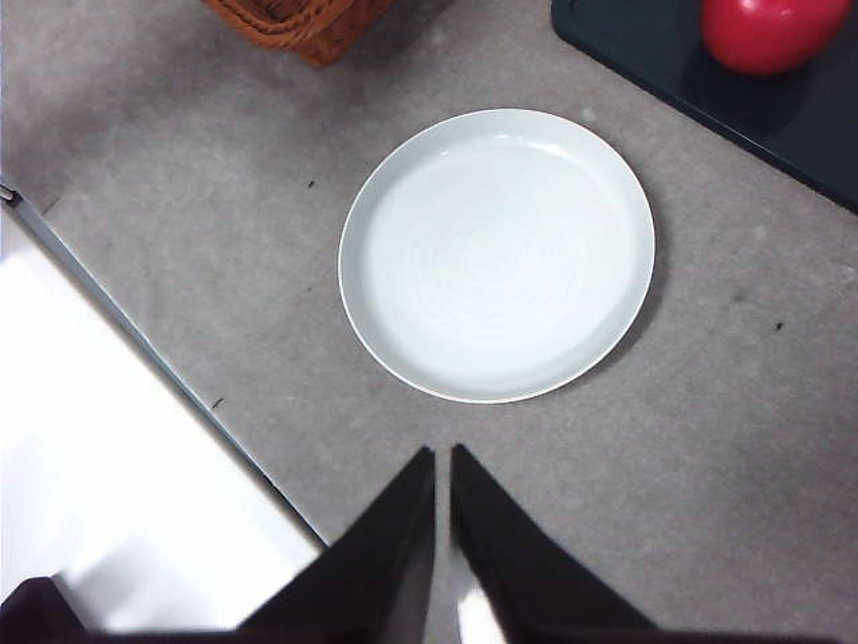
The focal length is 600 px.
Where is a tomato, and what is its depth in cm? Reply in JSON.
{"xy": [758, 36], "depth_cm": 32.1}
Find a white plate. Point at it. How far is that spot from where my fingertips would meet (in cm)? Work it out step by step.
Where the fingertips would meet: pixel (444, 465), depth ≈ 12.3 cm
White plate: pixel (499, 240), depth ≈ 37.1 cm
Forward = object depth - fingertip depth = 37.1 - 12.3 = 24.8 cm
Right of the fingertips ≈ 3.6 cm
Down from the fingertips ≈ -7.9 cm
Distance = sqrt(forward^2 + right^2 + down^2) = sqrt(24.8^2 + 3.6^2 + (-7.9)^2) = 26.3 cm
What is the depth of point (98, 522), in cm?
38.0
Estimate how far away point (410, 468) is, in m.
0.110
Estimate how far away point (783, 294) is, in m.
0.328
